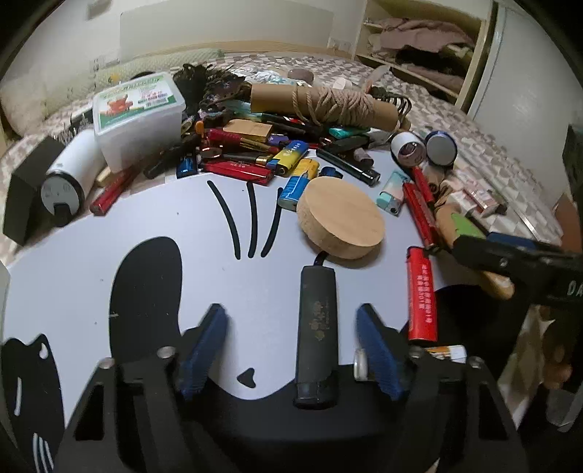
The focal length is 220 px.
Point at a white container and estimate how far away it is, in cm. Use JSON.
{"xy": [138, 114], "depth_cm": 14.7}
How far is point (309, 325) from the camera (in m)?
0.111
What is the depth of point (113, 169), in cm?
17.8
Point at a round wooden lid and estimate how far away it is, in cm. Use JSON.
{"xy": [339, 217], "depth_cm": 14.5}
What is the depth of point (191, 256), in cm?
14.2
